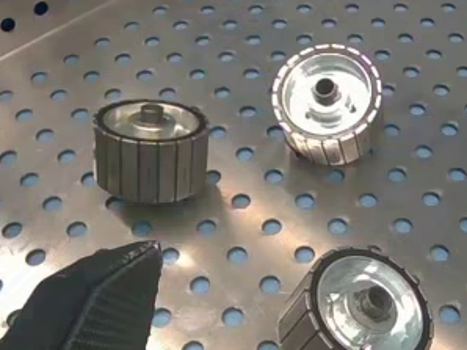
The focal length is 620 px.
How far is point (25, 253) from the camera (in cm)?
22.1
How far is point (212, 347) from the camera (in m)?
0.200
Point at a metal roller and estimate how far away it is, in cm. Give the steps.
Location: (149, 145)
Endpoints: (94, 152), (207, 152)
Span in pixels = 207 - 94 = 113 px
True span ≈ 3.9 cm
Depth = focal length * true span / span in pixels = 620 * 3.9 / 113 = 21.4 cm
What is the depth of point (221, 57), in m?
0.295
